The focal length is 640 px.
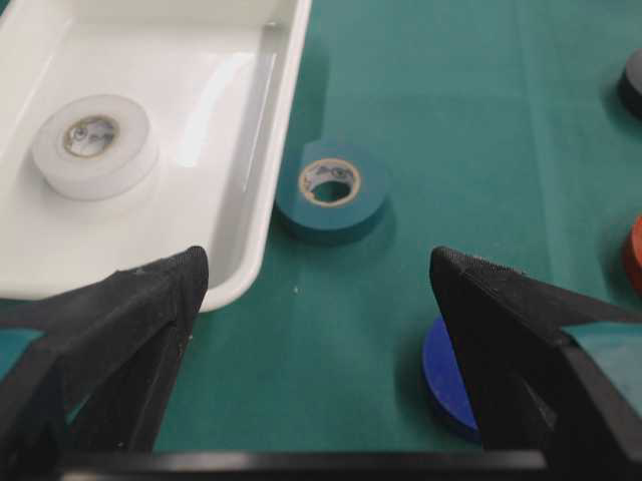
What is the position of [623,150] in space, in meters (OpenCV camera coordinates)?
(0.202, -0.055, 0.414)

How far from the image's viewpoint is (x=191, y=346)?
13.82 inches

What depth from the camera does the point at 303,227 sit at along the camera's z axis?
1.222 ft

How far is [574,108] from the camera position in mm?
438

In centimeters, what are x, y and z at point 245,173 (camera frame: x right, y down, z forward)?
(-4.4, -4.0, 41.9)

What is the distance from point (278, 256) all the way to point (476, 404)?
0.834ft

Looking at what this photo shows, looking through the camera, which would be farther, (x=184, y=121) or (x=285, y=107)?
(x=184, y=121)

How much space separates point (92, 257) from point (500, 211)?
0.249m

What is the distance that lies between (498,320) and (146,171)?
1.096 feet

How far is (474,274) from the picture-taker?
13.5 cm

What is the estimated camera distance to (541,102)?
0.443m

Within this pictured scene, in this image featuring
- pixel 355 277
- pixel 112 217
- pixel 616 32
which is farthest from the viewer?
pixel 616 32

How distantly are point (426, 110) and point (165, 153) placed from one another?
0.598 ft

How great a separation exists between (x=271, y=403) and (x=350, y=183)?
0.461 ft

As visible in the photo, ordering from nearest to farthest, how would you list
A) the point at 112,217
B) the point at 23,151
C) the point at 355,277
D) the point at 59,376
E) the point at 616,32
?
the point at 59,376
the point at 355,277
the point at 112,217
the point at 23,151
the point at 616,32

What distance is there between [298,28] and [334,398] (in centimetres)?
25.3

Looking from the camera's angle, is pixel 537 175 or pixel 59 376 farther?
pixel 537 175

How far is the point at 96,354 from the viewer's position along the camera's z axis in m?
0.100

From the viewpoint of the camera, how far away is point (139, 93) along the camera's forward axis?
467 mm

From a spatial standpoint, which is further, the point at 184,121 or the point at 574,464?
the point at 184,121

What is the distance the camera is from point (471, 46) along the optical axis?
48.0cm

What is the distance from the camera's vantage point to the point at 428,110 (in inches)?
17.48

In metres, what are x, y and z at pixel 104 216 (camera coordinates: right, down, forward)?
(-0.131, -0.011, 0.404)
